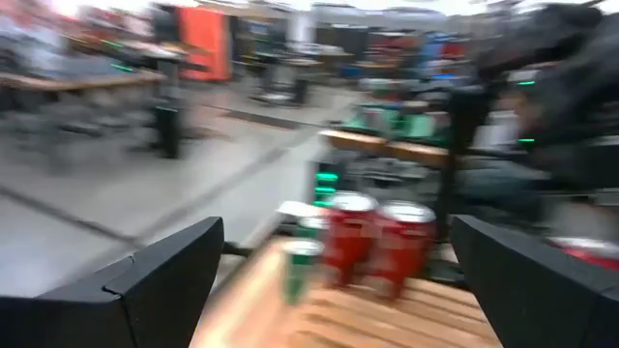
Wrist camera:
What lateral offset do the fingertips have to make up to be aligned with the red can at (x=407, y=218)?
Right: 4.1 in.
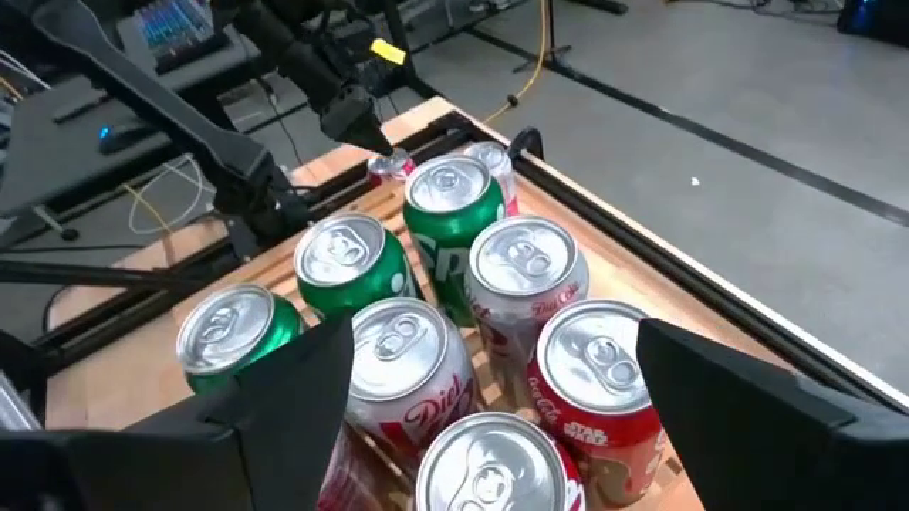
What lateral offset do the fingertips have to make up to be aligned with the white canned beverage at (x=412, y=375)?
Left: 1.3 in.
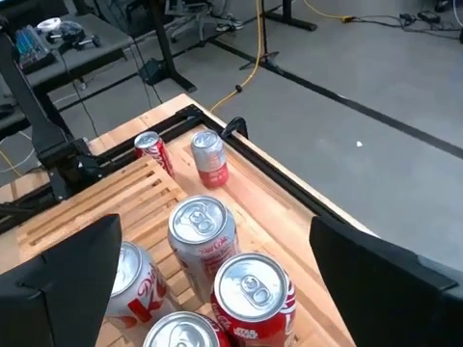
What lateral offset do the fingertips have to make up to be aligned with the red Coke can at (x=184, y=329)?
Left: 0.7 in.
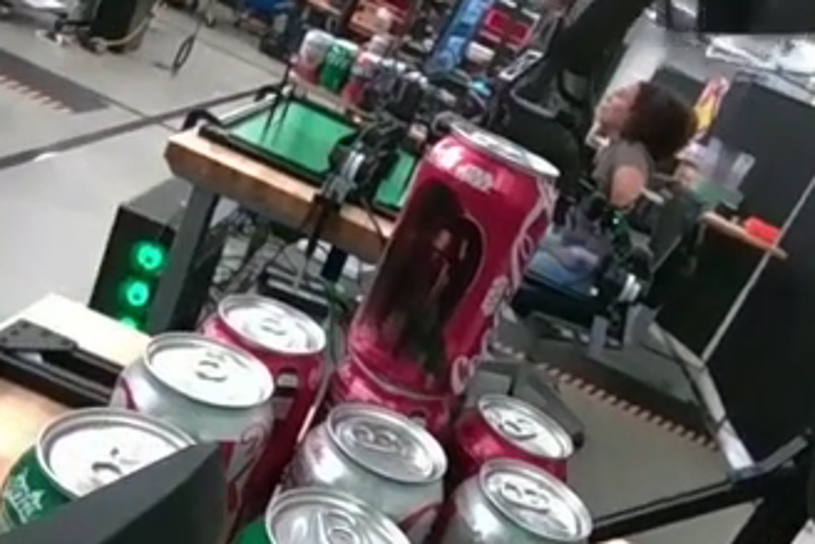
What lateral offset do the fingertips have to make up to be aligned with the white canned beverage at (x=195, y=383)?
Left: 4.4 in.
